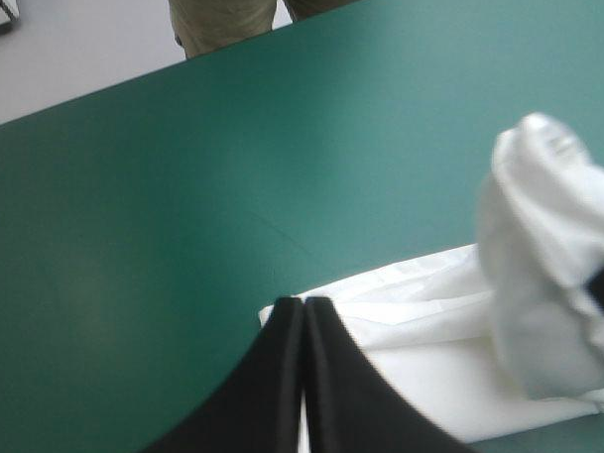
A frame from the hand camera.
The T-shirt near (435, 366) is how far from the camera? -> 40.0cm
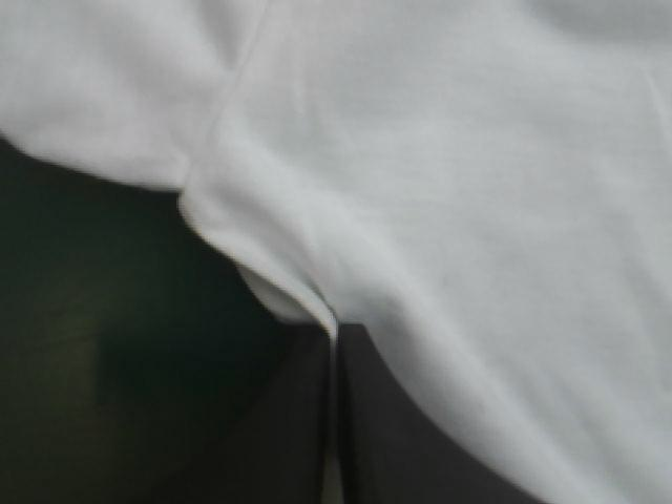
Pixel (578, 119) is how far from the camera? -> 12.2cm
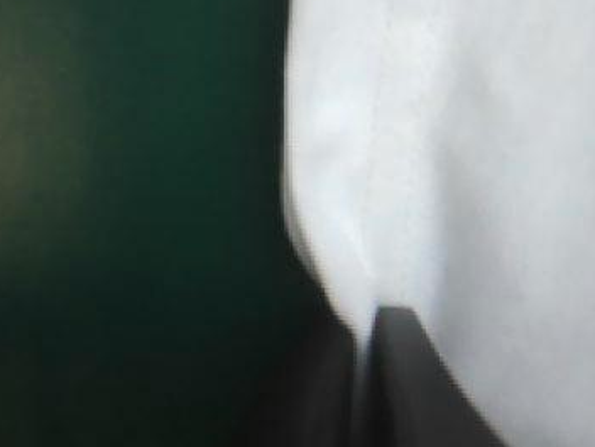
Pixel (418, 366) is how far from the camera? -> 9.8cm
